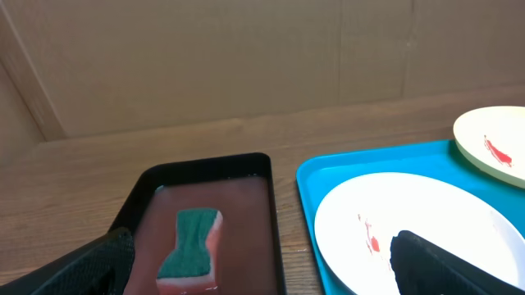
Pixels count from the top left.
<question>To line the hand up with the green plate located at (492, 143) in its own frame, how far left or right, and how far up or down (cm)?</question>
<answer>Right: 32.6 centimeters and down: 8.7 centimeters</answer>
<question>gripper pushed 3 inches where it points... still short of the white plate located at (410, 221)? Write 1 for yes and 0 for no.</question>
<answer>1</answer>
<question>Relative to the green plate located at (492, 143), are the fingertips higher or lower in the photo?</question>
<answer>Lower</answer>
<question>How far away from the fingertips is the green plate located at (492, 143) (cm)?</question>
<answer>Approx. 43.1 centimeters</answer>
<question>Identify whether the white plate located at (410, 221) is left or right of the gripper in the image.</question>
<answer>Right</answer>
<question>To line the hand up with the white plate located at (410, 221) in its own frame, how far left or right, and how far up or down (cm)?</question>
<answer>Right: 16.3 centimeters and down: 13.0 centimeters</answer>
